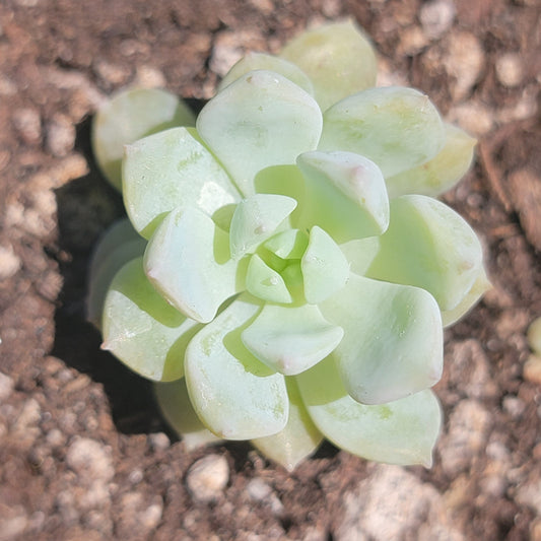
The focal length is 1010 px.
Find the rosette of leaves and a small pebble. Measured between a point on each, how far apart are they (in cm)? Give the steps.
Rosette of leaves: at (290, 254), depth ≈ 15.1 cm
Small pebble: at (208, 478), depth ≈ 16.1 cm
Difference in the image plane ≈ 3.8 cm
Depth difference = 16.1 − 15.1 = 1.0 cm
Total distance = √(difference in the image plane² + depth difference²) = √(3.8² + 1.0²) = 3.9 cm
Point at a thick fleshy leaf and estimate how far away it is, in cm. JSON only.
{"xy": [233, 379], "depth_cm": 14.3}
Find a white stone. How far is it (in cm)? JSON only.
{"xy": [464, 436], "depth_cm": 17.3}
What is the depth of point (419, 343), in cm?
13.4
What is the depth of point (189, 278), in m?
0.140
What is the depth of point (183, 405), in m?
0.159
